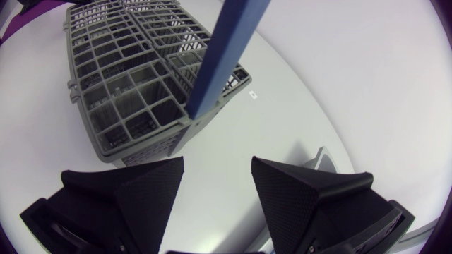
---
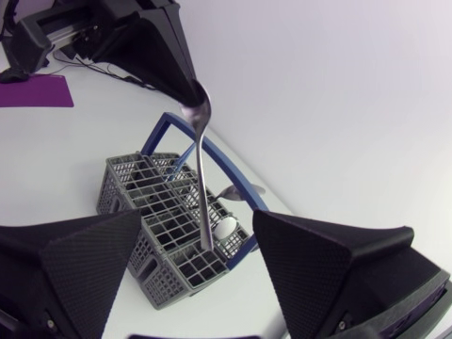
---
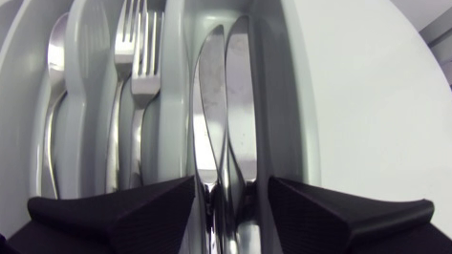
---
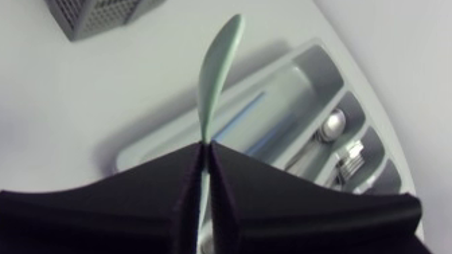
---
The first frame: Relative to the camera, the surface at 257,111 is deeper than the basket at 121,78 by 21.8 centimeters.
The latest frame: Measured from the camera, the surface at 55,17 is 24.6 centimeters away.
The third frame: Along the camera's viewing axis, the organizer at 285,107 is 11.1 centimeters out.
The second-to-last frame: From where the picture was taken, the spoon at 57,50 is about 12.0 centimeters away.
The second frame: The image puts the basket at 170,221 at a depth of 26.9 centimeters.
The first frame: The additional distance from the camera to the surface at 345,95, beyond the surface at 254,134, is 11.9 centimeters.
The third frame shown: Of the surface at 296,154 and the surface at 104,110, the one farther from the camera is the surface at 104,110.
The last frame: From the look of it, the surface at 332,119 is 43.6 centimeters from the camera.
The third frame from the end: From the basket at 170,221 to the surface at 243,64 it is 73.5 centimeters.
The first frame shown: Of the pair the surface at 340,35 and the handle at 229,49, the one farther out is the surface at 340,35.
